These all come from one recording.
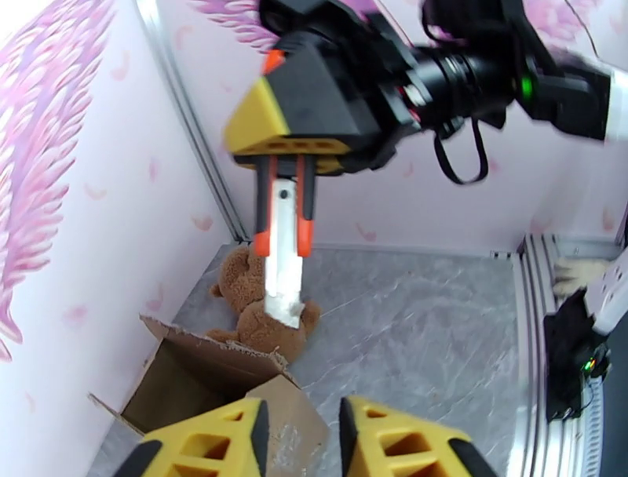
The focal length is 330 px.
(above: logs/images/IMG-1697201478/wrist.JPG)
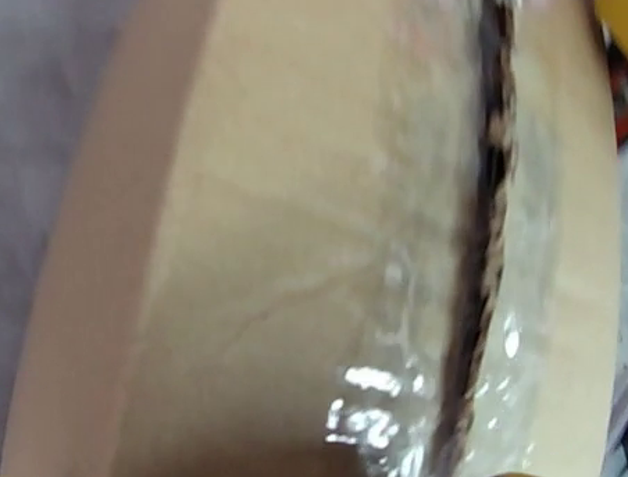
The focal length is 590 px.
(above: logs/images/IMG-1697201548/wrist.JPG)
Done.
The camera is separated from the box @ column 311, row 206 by 98 millimeters.
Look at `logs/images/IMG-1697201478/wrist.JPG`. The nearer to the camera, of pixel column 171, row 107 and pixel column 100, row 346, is pixel column 100, row 346.
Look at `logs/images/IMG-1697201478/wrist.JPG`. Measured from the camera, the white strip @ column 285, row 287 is 172 millimeters away.
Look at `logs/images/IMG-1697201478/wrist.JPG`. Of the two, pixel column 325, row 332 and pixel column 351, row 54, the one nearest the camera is pixel column 351, row 54.
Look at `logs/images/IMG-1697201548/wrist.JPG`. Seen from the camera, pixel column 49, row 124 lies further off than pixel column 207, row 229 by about 142 millimeters.
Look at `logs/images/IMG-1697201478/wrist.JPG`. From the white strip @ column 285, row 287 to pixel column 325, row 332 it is 426 millimeters.
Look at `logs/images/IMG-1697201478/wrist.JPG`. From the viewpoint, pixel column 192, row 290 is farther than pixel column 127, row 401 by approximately 411 millimeters.
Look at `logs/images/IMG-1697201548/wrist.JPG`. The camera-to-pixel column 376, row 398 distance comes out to 99 millimeters.
